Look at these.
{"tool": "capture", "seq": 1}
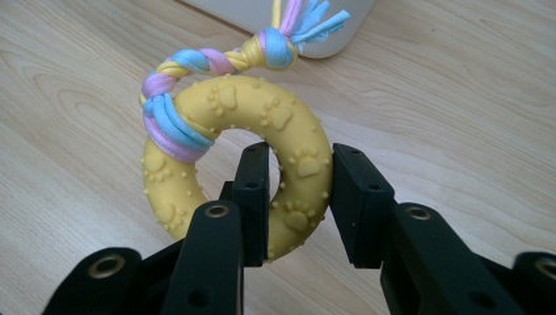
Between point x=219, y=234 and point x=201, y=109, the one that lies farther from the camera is point x=201, y=109.
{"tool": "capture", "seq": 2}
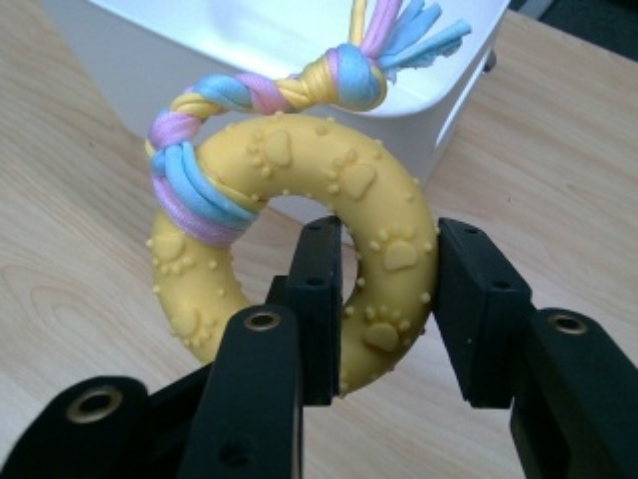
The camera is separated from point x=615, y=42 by 1.214m.
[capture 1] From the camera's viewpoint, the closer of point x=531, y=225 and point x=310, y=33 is point x=310, y=33.
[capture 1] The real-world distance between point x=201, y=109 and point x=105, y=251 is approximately 0.049m.
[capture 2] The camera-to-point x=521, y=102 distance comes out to 0.367m.
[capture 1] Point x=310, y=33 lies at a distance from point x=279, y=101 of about 0.036m.
